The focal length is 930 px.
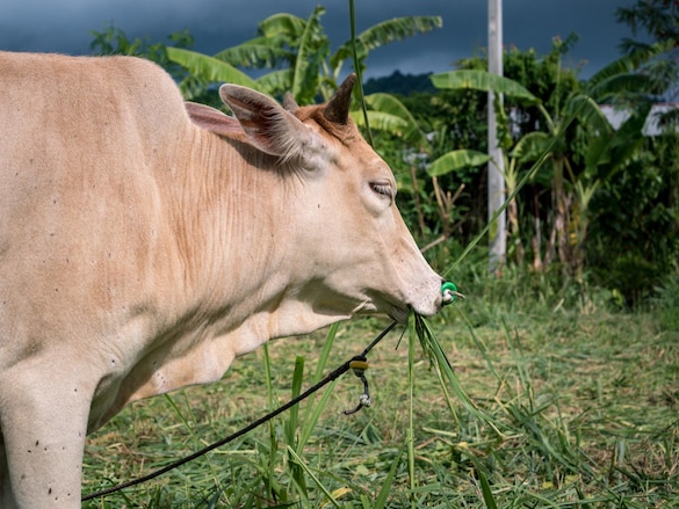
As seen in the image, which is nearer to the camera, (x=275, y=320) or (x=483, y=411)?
(x=275, y=320)

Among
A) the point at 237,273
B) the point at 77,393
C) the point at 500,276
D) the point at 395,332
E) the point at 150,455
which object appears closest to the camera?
the point at 77,393

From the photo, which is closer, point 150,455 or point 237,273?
point 237,273

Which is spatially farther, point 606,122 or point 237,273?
point 606,122

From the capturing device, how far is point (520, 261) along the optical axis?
11642 mm

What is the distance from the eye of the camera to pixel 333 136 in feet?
10.1

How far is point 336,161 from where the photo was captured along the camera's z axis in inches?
120

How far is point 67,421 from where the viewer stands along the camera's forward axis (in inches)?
94.2

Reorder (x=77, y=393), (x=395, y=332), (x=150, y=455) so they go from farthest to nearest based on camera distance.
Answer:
(x=395, y=332) → (x=150, y=455) → (x=77, y=393)

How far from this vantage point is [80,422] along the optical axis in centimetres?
242

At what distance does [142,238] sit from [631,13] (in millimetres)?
9444

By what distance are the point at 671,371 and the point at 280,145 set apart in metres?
4.79

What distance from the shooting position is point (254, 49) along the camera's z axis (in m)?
13.0

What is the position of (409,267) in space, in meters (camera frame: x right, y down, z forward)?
(0.24, 0.04, 3.21)

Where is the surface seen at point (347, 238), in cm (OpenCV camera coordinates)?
(3, -5, 305)

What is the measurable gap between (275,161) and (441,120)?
11.0 meters

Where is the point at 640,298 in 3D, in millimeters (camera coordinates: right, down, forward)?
(3400, 499, 10576)

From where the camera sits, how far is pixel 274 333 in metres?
3.12

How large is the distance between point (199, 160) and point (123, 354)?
67 cm

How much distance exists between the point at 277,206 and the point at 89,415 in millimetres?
857

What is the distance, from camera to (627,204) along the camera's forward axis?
12.3m

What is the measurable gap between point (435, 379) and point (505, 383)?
7.05 ft

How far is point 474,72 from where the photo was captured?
11409mm
